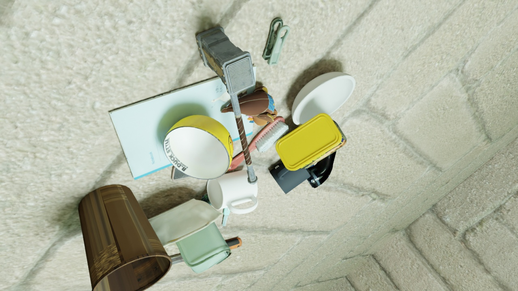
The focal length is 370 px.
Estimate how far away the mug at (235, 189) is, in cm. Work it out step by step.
Endpoints: (206, 191), (257, 191)
Real size ≈ 11.4 cm
Apparent size = 257 − 206 = 51 px
Depth = focal length × real size / apparent size = 370 × 11.4 / 51 = 82.7 cm
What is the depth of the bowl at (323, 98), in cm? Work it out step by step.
Endpoints: (292, 106), (355, 84)
Real size ≈ 14.0 cm
Apparent size = √((355 − 292)² + (106 − 84)²) = 67 px
Depth = focal length × real size / apparent size = 370 × 14.0 / 67 = 77.3 cm
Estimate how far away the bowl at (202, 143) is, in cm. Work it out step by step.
Endpoints: (163, 147), (233, 147)
Real size ≈ 11.9 cm
Apparent size = 233 − 163 = 70 px
Depth = focal length × real size / apparent size = 370 × 11.9 / 70 = 62.9 cm
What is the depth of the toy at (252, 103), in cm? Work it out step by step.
Endpoints: (221, 112), (266, 88)
Real size ≈ 9.5 cm
Apparent size = √((266 − 221)² + (112 − 88)²) = 51 px
Depth = focal length × real size / apparent size = 370 × 9.5 / 51 = 68.9 cm
